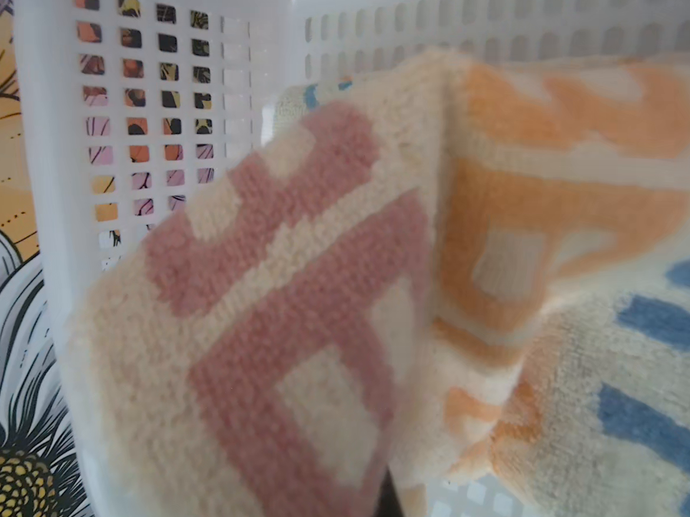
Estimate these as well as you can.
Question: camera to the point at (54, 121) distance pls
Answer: 5.3 inches.

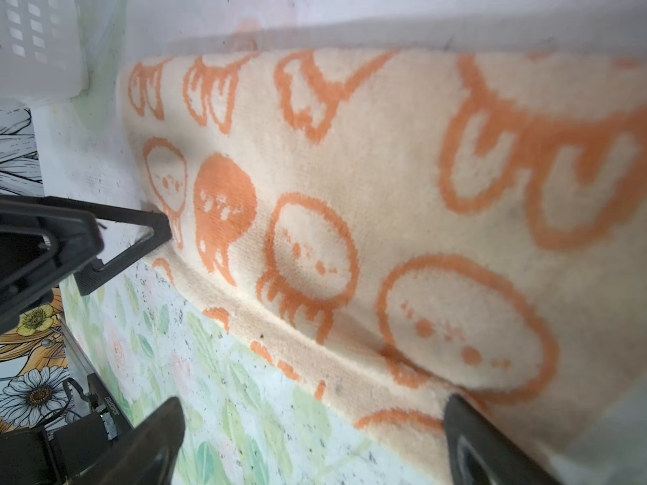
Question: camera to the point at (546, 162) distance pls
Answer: 2.5 inches.

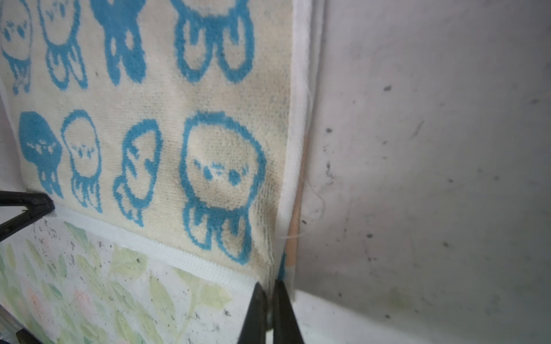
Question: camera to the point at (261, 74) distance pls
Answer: 3.1 inches.

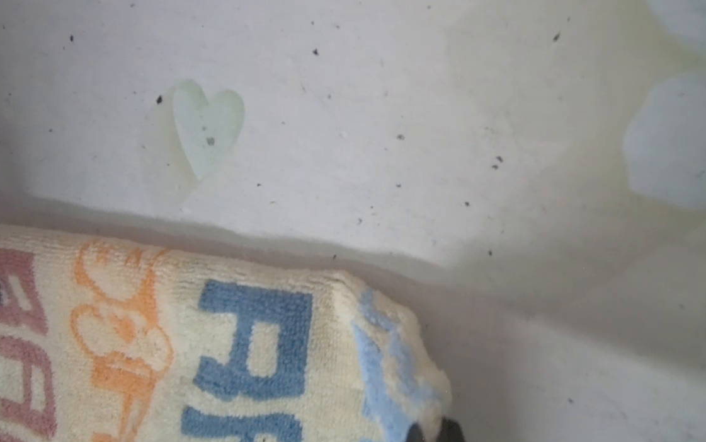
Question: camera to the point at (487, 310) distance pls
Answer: 4.8 inches.

